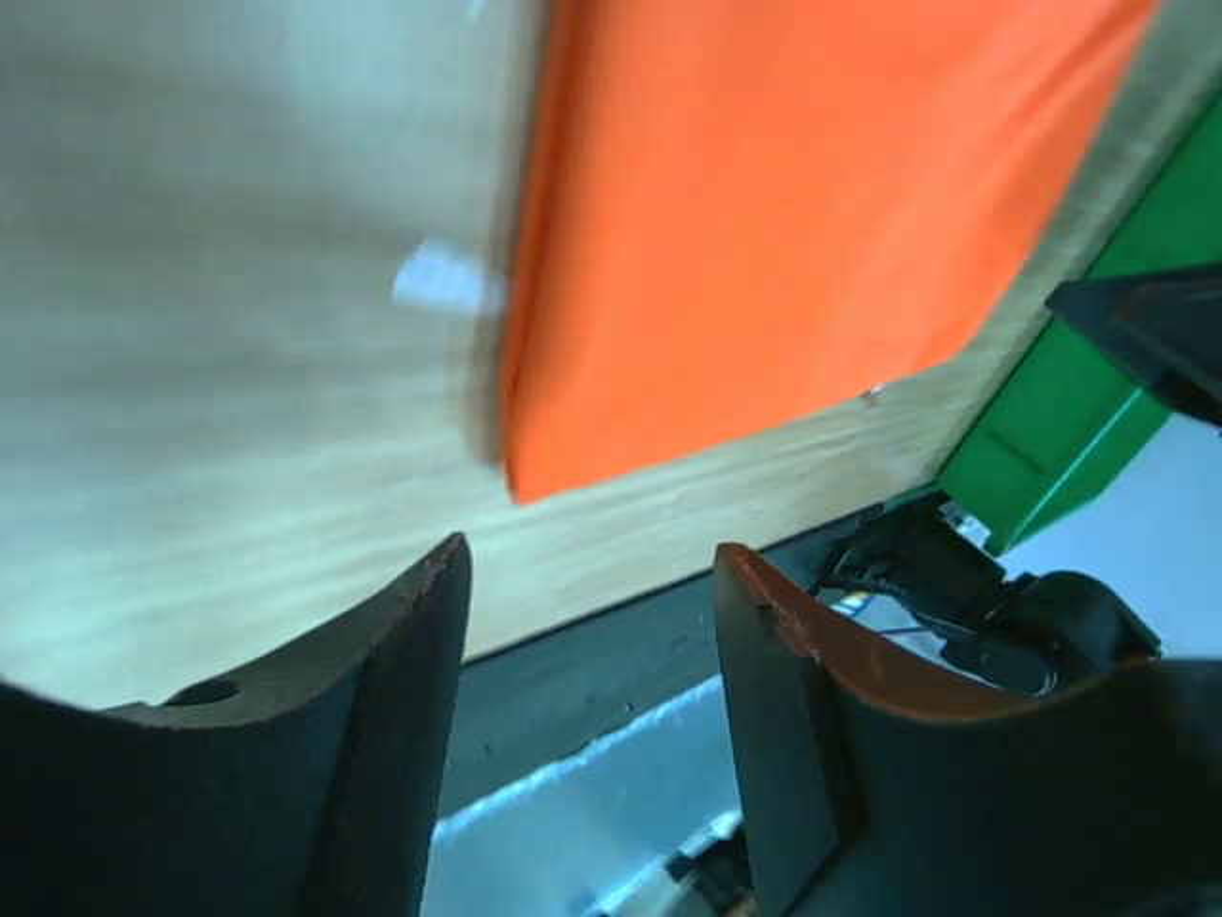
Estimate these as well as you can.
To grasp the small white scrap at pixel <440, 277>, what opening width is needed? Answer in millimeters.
About 13 mm
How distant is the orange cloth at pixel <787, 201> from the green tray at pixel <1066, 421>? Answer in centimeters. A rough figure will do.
About 33 cm
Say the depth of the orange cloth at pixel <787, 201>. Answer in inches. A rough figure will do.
About 7 in
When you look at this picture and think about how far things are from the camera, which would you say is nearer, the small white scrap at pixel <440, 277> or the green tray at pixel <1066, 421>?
The small white scrap
